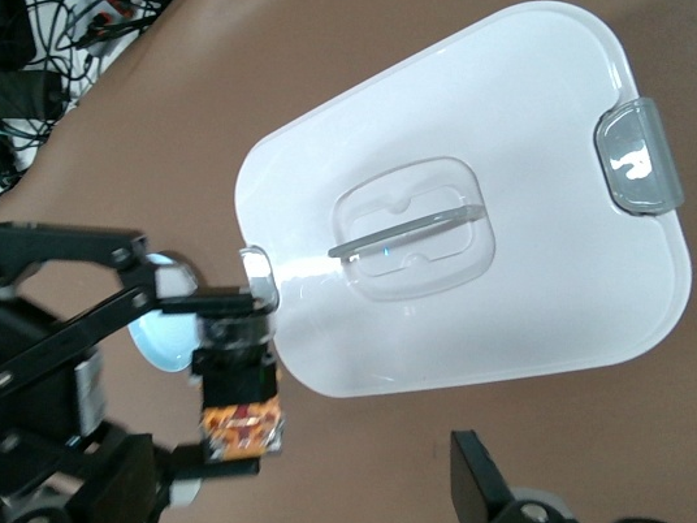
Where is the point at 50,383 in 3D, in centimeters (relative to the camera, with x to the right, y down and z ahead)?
(-13.3, 5.4, 21.9)

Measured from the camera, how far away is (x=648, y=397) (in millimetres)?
451

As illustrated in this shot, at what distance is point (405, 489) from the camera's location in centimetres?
59.9

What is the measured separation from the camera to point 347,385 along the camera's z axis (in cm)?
43.1

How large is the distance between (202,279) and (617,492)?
0.565 m

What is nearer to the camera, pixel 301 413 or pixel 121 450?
pixel 121 450

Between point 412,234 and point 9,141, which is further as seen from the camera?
point 9,141

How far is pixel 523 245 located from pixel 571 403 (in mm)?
234

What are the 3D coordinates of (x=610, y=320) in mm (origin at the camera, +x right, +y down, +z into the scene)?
(161, 37, 313)

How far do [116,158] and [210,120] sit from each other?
224 millimetres

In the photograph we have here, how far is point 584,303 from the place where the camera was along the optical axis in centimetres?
32.0

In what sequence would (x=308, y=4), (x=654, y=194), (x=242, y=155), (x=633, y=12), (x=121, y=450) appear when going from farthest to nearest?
(x=242, y=155) → (x=308, y=4) → (x=633, y=12) → (x=654, y=194) → (x=121, y=450)

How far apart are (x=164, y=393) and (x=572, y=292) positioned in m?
0.694

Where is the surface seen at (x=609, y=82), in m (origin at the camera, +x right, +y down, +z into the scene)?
(0.151, -0.104, 0.292)

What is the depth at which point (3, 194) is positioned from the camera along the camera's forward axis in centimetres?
102.8

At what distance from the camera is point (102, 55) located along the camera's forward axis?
790 mm

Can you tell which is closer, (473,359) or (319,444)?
(473,359)

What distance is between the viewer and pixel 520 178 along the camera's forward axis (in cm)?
32.8

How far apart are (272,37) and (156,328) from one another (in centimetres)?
47.5

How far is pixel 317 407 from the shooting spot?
25.68 inches

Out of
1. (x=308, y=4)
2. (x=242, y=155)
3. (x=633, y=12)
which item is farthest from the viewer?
(x=242, y=155)

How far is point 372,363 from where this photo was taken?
41.3 cm

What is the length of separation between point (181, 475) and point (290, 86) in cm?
47.4
